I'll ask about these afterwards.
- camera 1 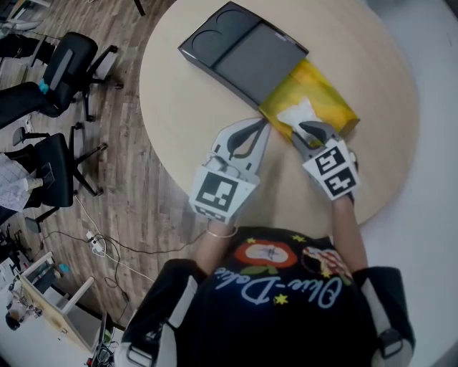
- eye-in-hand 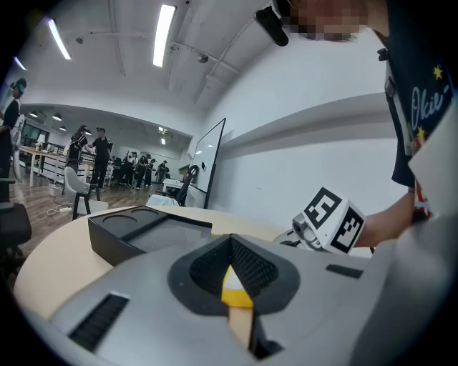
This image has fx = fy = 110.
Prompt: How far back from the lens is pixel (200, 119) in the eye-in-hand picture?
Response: 2.81 meters

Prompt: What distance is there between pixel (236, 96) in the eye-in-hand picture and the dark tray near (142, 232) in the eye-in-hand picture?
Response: 1.85 meters

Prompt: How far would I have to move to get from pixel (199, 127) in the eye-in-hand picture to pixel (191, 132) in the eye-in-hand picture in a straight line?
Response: 0.27 meters

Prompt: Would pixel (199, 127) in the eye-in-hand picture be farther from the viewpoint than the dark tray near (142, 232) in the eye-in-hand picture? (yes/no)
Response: Yes

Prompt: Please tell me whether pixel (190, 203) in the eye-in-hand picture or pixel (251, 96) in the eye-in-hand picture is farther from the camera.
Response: Pixel (190, 203) in the eye-in-hand picture

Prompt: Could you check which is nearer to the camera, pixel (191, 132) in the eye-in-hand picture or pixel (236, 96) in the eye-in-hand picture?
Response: Pixel (236, 96) in the eye-in-hand picture

